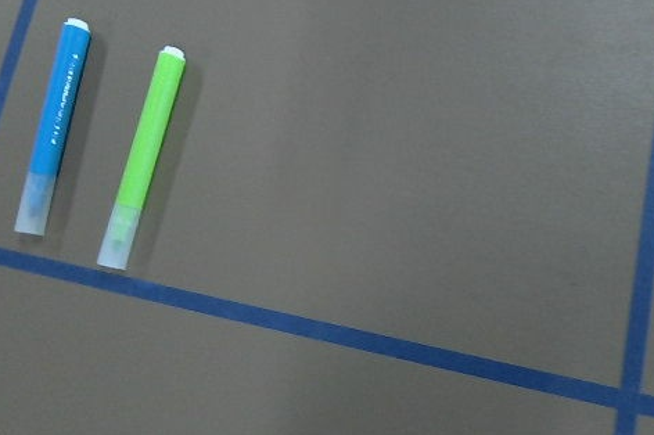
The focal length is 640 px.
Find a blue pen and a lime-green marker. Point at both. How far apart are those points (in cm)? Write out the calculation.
Blue pen: pixel (72, 46), depth ≈ 39.2 cm
Lime-green marker: pixel (172, 60), depth ≈ 38.1 cm
Difference across the image ≈ 6.6 cm
Depth difference = 39.2 - 38.1 = 1.1 cm
Straight-line distance = √(difference across the image² + depth difference²) = √(6.6² + 1.1²) = 6.7 cm
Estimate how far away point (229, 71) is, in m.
0.388
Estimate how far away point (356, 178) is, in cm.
36.4
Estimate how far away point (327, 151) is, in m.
0.369
